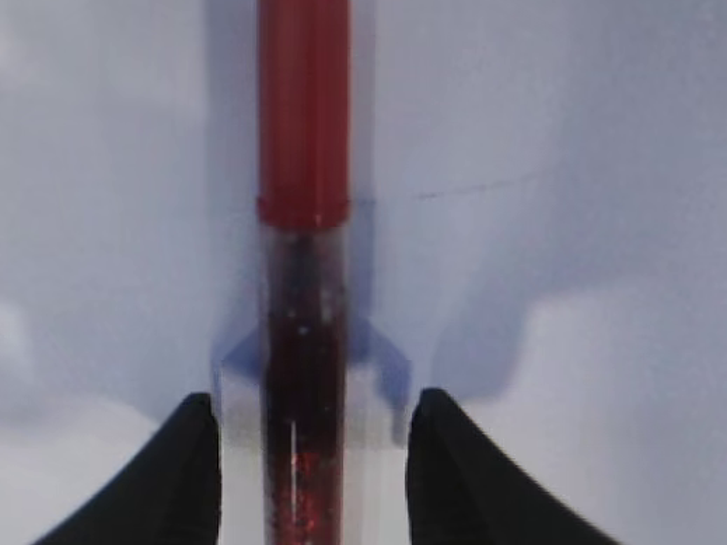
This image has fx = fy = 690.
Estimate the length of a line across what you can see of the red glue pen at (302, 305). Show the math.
True span ≈ 1.3 cm
Edges: (262, 305), (345, 305)
Span in pixels = 345 − 262 = 83 px
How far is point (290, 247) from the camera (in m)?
0.101
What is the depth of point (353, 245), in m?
0.112
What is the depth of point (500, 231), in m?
0.111
